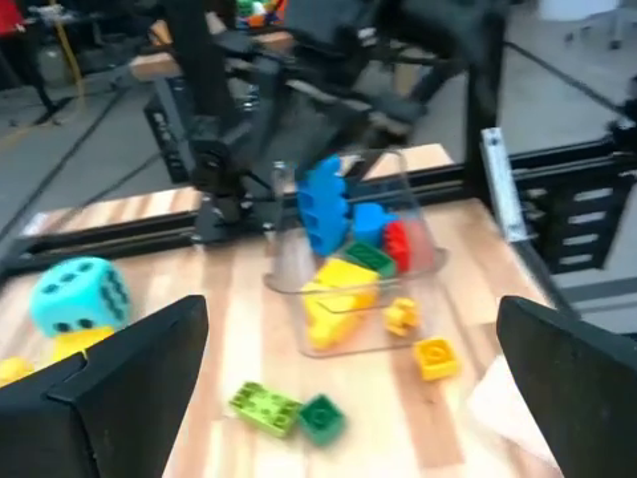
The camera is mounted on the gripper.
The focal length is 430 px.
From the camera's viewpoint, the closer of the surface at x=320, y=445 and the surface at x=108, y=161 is the surface at x=320, y=445.
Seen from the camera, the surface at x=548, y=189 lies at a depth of 64.0 cm.
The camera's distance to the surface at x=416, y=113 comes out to 33.1 cm.
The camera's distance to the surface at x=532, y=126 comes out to 257.9 cm.
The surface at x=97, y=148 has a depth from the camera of 339.0 cm.
